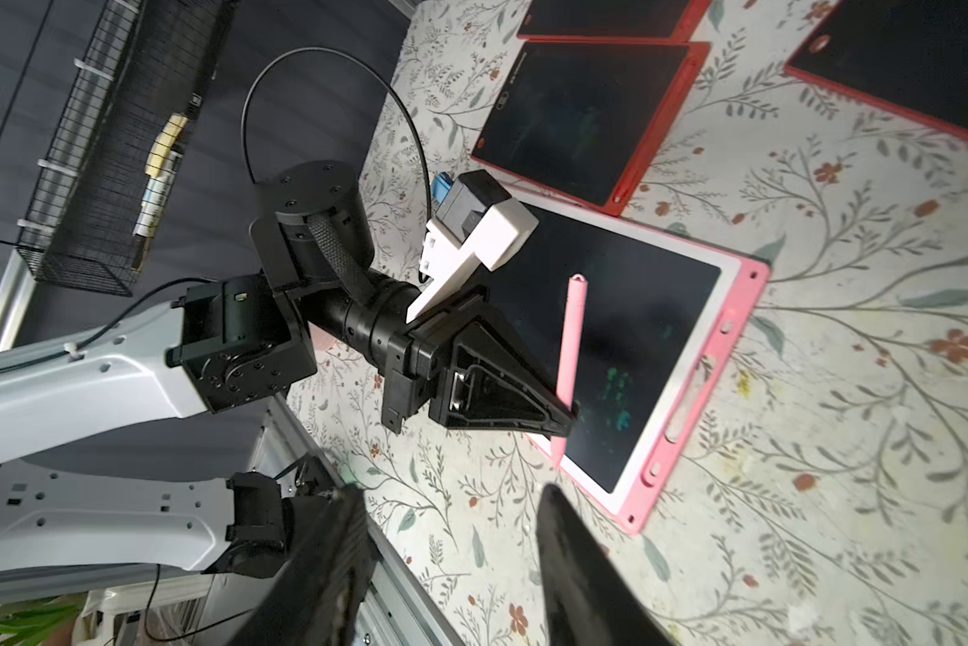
Operator: What is the lateral distance, with direction, from the gripper tips to the pink stylus?
a) 64 mm to the left b) 64 mm to the right
Robot: b
Operator: Is the tablet at <674, 295> less than 100 mm away from the gripper tips or not?
a) Yes b) No
Robot: b
Operator: How far to go forward till I'm level with the pink stylus?
a) 29 mm b) 62 mm c) 130 mm d) 272 mm
Robot: c
